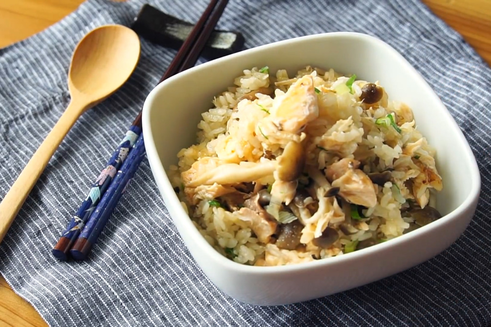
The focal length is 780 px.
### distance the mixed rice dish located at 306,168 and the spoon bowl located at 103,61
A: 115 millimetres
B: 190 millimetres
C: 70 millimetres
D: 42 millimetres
B

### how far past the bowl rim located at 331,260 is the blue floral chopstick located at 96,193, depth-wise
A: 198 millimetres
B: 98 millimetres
B

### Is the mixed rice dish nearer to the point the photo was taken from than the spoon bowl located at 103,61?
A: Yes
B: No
A

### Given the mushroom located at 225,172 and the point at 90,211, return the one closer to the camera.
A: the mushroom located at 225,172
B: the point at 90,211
A

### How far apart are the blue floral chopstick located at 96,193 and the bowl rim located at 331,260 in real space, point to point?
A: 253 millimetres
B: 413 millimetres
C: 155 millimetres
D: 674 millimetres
C

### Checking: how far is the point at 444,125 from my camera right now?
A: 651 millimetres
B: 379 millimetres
B

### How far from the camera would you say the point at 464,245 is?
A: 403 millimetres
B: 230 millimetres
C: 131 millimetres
A

